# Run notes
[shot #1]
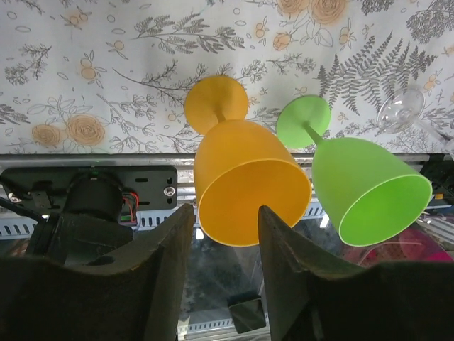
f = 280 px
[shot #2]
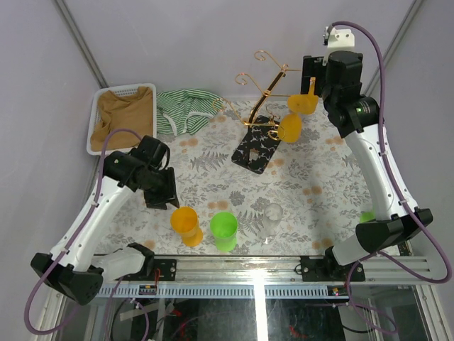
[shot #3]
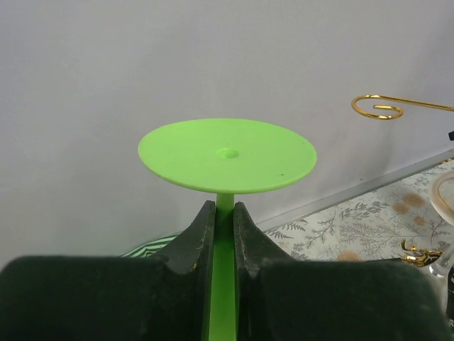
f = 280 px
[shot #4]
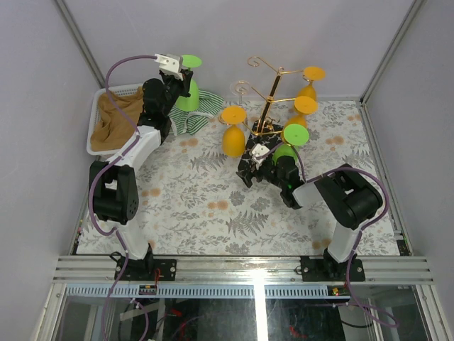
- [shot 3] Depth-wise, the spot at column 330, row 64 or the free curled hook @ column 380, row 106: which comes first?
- the spot at column 330, row 64
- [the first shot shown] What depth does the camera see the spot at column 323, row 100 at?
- 13.5 inches
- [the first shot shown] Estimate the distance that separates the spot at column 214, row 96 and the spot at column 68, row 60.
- 5.8 inches
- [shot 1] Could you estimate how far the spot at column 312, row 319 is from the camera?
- 2.4 inches
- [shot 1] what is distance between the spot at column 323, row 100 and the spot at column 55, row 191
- 13.6 inches
